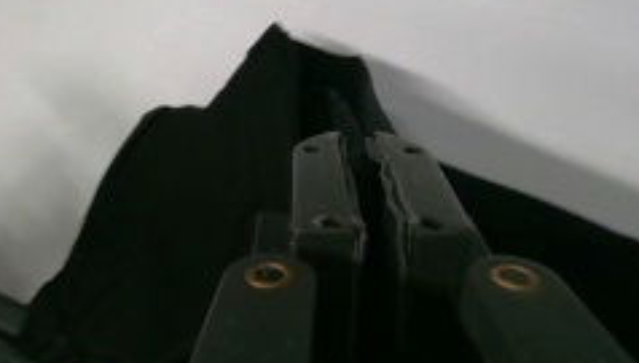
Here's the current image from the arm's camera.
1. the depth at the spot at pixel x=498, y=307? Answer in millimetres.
around 64 millimetres
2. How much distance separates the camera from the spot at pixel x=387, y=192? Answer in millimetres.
around 90 millimetres
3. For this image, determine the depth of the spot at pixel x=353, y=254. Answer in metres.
around 0.079 metres
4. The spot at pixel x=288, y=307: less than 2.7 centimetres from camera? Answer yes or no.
no
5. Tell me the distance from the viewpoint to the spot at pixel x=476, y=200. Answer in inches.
around 6.7 inches
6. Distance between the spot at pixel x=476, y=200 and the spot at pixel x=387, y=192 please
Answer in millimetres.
around 87 millimetres
